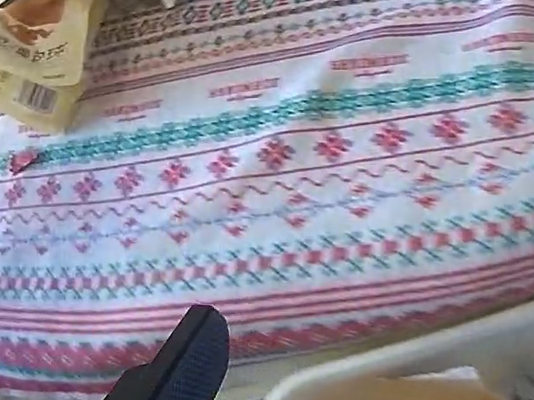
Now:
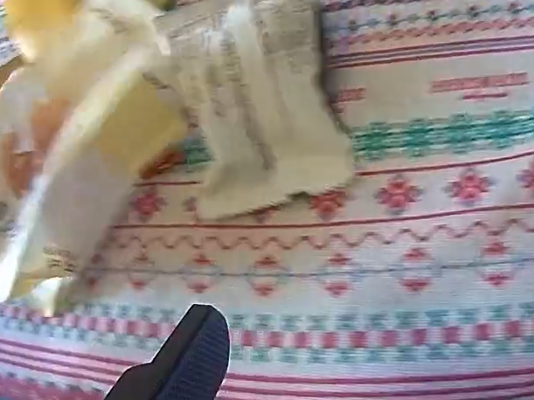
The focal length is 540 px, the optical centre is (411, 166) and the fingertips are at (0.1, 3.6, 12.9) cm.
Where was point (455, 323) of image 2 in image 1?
[203, 264]
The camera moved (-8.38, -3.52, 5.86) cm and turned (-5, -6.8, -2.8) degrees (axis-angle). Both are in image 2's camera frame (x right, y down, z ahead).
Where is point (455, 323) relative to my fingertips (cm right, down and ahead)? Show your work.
Match in image 1: (203, 264)
Lens distortion: too large to triangulate
Estimated depth: about 18.4 cm
Right of the camera: about 1.5 cm
Down from the camera: about 5.5 cm
From the fingertips = (right, down, depth) - fingertips = (1.5, 5.5, 18.4) - (0.1, 3.6, 12.9) = (1.4, 1.9, 5.5) cm
Would the fingertips close on that exact spot? no
